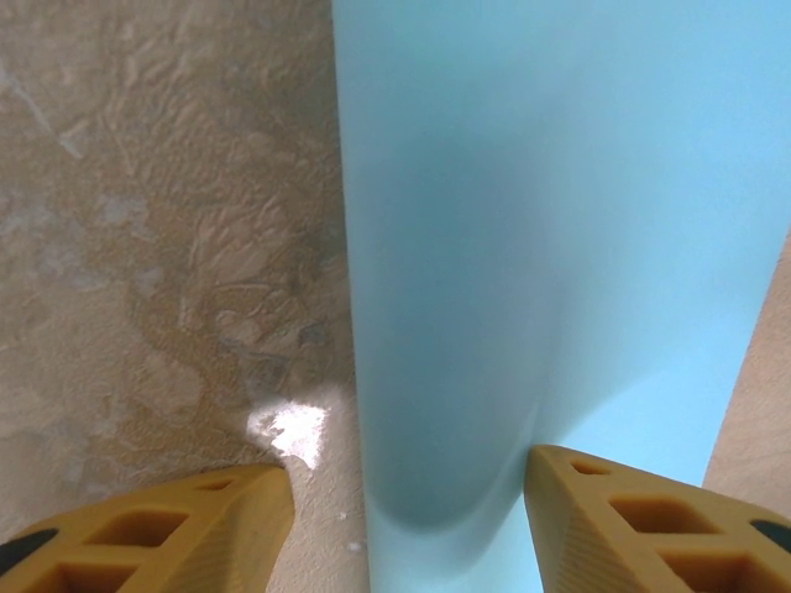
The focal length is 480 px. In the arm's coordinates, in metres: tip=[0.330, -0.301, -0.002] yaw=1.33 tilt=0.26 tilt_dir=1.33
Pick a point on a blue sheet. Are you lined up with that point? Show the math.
Blue sheet: pixel (566, 172)
Where the gripper would land: (394, 469)
Error right in the picture ≈ 0.026 m
Error up in the picture ≈ 0.057 m
Picture right, in the arm's axes = (cos(yaw), sin(yaw)) = (cos(1.33), sin(1.33)) = (0.238, 0.971)
Picture up, in the arm's axes = (-sin(yaw), cos(yaw)) = (-0.971, 0.238)
Move = error right * picture right + error up * picture up = 0.026 * (0.238, 0.971) + 0.057 * (-0.971, 0.238) = (-0.049, 0.039) m
Goal = tip + move = (0.330, -0.301) + (-0.049, 0.039) = (0.281, -0.262) m
Length of the move = sqrt((-0.049)^2 + 0.039^2) = 0.063 m
Lined up (within 0.02 m)? 0.063 >= 0.02, so no
